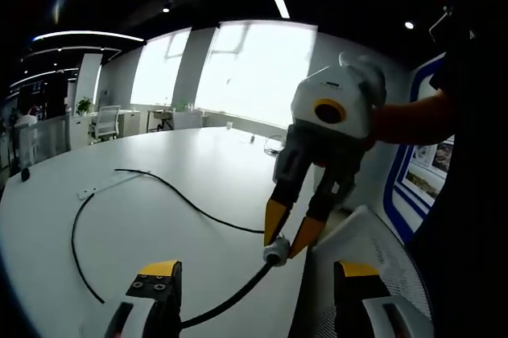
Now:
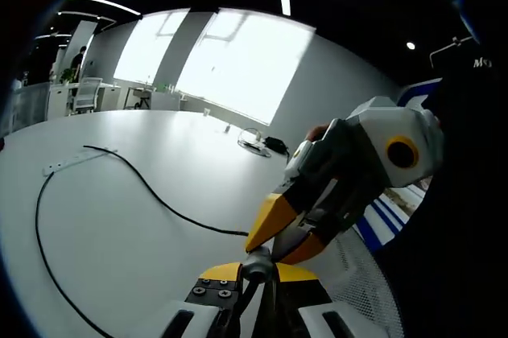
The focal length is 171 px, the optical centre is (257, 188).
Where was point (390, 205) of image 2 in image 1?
[419, 193]
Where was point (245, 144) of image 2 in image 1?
[272, 152]
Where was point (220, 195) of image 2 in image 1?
[252, 200]
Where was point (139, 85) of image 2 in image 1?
[158, 107]
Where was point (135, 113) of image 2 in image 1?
[159, 134]
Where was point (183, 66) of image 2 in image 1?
[198, 84]
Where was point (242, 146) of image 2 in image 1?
[269, 153]
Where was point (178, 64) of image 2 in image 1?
[192, 83]
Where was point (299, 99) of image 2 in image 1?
hidden
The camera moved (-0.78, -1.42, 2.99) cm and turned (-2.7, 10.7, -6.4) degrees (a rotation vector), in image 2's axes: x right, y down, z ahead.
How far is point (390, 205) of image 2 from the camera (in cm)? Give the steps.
In image 1: (419, 193)
Lens distortion: too large to triangulate
Depth by eye ≈ 129.8 cm
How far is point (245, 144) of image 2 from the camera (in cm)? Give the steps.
In image 1: (272, 152)
Lens distortion: small
With the camera's turn undone = (272, 152) rotated by (2.7, -10.7, 6.4) degrees = (244, 144)
Disparity in x = 244 − 245 = -1 px, too small to triangulate
Depth by eye ≈ 124.8 cm
